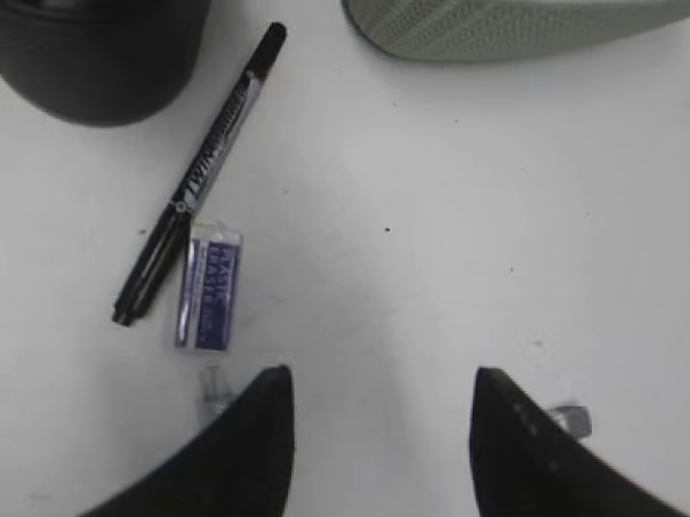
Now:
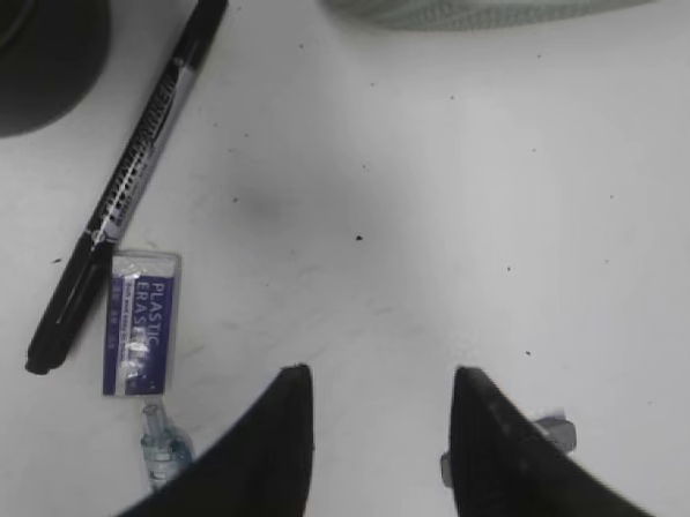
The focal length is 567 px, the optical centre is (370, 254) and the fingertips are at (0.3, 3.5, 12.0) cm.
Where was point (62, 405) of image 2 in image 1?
[139, 358]
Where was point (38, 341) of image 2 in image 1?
[126, 292]
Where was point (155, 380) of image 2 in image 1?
[221, 336]
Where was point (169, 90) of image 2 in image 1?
[242, 95]
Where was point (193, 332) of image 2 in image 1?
[247, 303]
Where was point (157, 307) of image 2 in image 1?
[225, 270]
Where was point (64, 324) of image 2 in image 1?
[147, 279]
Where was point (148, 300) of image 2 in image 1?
[218, 263]
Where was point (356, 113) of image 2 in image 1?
[381, 126]
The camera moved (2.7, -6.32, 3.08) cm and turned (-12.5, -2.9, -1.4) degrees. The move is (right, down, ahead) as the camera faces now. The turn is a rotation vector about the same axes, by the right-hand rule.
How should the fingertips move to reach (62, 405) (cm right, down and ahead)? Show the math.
Same point in image 1: (139, 358)
Lens distortion: small
With the camera's turn undone = (139, 358) rotated by (12.5, 2.9, 1.4) degrees = (174, 227)
Disparity in y = 227 - 405 = -178 px
Pixels from centre = 227 - 254 = -27 px
Depth = (focal length * move down - pixels from centre * move ahead) / disparity = (567 * (-6.32) - (-27) * 3.08) / (-178) = (-3583.44 - (-83.16)) / (-178) = -3500.28 / (-178) = 19.7 cm
Right of the camera ~ -10.5 cm
Down from the camera ~ 5.2 cm
Offset = (right, down, depth) - fingertips = (-10.5, 5.2, 19.7) - (0.3, 3.5, 12.0) = (-10.8, 1.7, 7.7) cm
Between the fingers? no
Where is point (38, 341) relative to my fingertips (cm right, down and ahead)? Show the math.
Same point in image 1: (126, 292)
Lens distortion: small
With the camera's turn undone = (126, 292) rotated by (12.5, 2.9, 1.4) degrees = (158, 162)
Disparity in y = 162 - 341 = -179 px
Pixels from centre = 162 - 254 = -92 px
Depth = (focal length * move down - pixels from centre * move ahead) / disparity = (567 * (-6.32) - (-92) * 3.08) / (-179) = (-3583.44 - (-283.36)) / (-179) = -3300.08 / (-179) = 18.4 cm
Right of the camera ~ -10.6 cm
Down from the camera ~ 2.8 cm
Offset = (right, down, depth) - fingertips = (-10.6, 2.8, 18.4) - (0.3, 3.5, 12.0) = (-10.9, -0.7, 6.4) cm
Between the fingers? no
